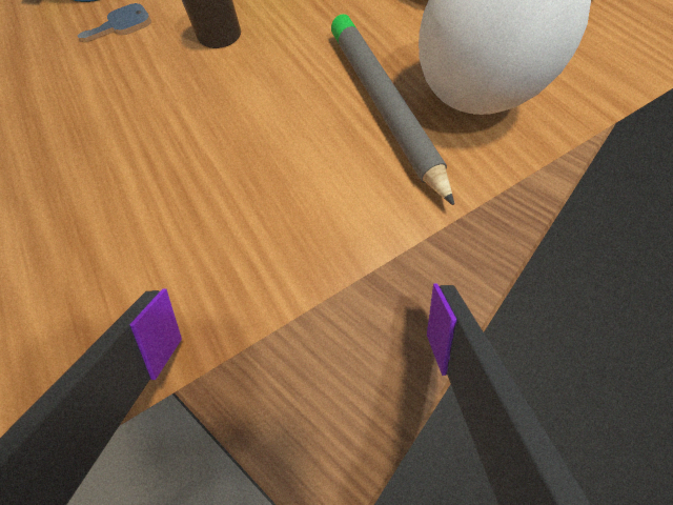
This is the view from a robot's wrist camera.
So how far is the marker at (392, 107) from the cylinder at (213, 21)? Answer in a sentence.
The 3D distance between the marker at (392, 107) and the cylinder at (213, 21) comes to 11.6 centimeters.

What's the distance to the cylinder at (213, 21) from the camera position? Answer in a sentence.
The estimated depth of the cylinder at (213, 21) from the camera is 17.8 centimeters.

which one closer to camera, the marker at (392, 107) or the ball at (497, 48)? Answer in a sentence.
In this photo, of the marker at (392, 107) and the ball at (497, 48), the one closer to the camera is the ball.

